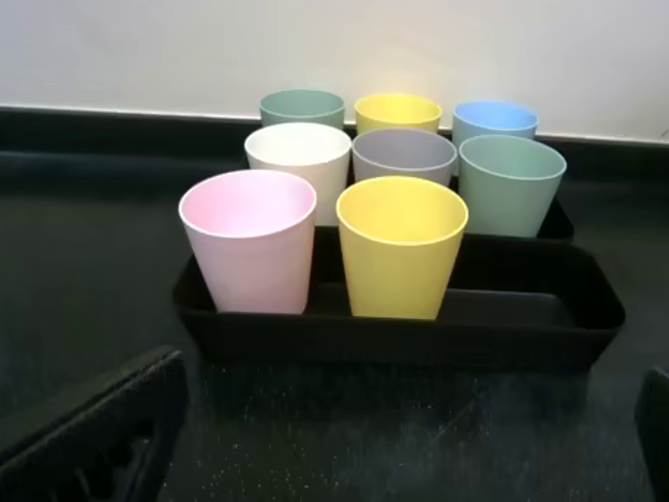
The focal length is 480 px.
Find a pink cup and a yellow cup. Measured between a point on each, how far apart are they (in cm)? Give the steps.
Pink cup: pixel (246, 210), depth: about 29.6 cm
Yellow cup: pixel (403, 215), depth: about 30.9 cm
Difference in the image plane: about 9.8 cm
Depth difference = 30.9 - 29.6 = 1.3 cm
Straight-line distance = sqrt(difference in the image plane^2 + depth difference^2) = sqrt(9.8^2 + 1.3^2) = 9.9 cm
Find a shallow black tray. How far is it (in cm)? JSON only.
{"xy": [559, 299], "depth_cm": 35.1}
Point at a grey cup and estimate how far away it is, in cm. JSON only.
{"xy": [393, 151], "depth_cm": 38.7}
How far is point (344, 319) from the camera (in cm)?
26.4
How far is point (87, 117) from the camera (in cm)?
49.6
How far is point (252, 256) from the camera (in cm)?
25.1
